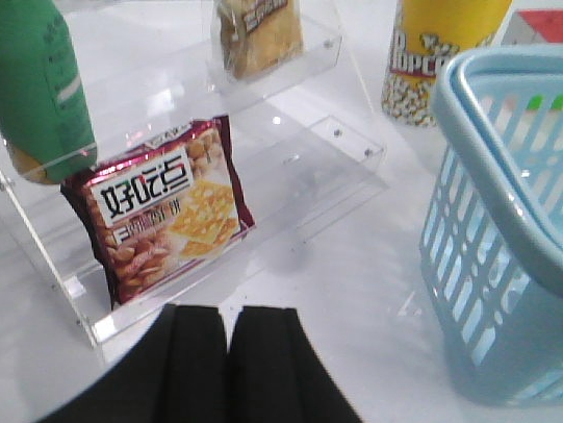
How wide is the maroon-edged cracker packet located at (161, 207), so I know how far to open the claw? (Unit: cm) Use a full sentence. The real-world width of the maroon-edged cracker packet located at (161, 207) is close to 13.5 centimeters.
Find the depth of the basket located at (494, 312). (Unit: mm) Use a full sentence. The distance between the lens and the basket located at (494, 312) is 330 millimeters.
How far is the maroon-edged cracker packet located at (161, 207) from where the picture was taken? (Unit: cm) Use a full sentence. In camera coordinates, the maroon-edged cracker packet located at (161, 207) has a depth of 39.4 centimeters.
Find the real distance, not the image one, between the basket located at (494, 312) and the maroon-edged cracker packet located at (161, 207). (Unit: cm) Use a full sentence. The basket located at (494, 312) and the maroon-edged cracker packet located at (161, 207) sit about 24.2 centimeters from each other.
